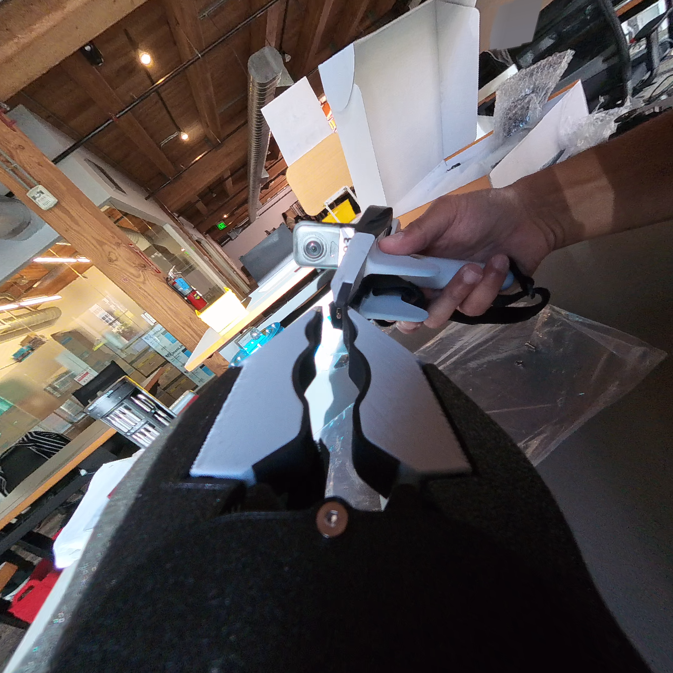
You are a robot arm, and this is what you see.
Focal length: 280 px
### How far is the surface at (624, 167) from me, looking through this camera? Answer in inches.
7.3 inches

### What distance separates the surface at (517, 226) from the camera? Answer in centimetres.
20.9 centimetres

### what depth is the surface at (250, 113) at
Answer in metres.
4.573 metres

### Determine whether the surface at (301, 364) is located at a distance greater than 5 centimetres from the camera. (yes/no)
yes

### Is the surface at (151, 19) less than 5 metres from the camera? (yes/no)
yes

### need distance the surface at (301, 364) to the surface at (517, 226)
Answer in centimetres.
20.6 centimetres

